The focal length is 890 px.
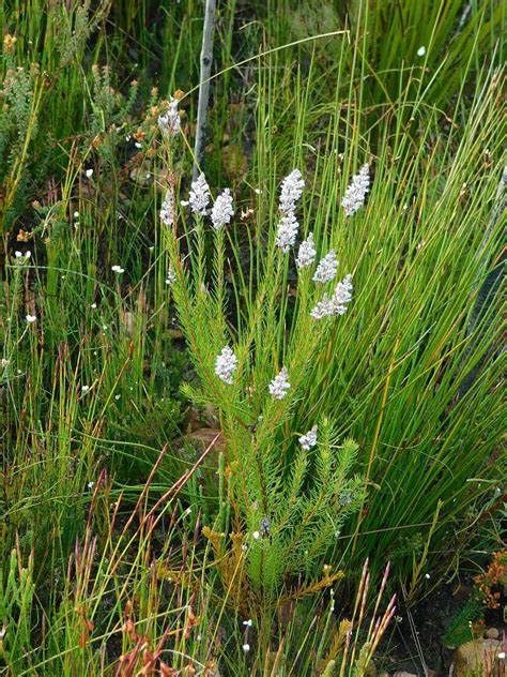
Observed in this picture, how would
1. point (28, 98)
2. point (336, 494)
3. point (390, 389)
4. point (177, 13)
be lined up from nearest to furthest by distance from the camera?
point (336, 494), point (390, 389), point (28, 98), point (177, 13)

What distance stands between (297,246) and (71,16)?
1089 millimetres

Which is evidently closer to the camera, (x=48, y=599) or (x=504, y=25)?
(x=48, y=599)

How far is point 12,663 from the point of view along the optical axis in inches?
63.5

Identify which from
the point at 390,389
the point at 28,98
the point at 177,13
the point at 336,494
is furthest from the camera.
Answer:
the point at 177,13

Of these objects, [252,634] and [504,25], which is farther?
[504,25]

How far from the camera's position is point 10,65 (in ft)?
9.04

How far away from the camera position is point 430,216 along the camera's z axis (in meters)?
2.28

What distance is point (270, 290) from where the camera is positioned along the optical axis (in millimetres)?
1776

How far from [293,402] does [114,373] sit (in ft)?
2.40

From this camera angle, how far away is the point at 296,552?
2232 mm

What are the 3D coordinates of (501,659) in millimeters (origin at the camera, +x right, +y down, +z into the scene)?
(558, 722, 2006)

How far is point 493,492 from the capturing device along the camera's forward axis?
2393mm

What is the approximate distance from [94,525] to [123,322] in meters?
0.54

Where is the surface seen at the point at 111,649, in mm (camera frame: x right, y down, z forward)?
(-332, 727, 2082)

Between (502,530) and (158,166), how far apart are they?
1.78 meters

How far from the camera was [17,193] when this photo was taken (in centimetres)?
277

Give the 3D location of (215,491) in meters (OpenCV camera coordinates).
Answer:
(-0.10, 0.39, 2.27)

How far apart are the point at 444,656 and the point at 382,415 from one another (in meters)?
0.69

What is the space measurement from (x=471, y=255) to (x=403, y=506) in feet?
2.26

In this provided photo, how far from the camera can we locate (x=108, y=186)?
9.65ft

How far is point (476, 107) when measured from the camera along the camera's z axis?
257 centimetres

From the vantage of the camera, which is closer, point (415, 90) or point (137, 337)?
point (137, 337)
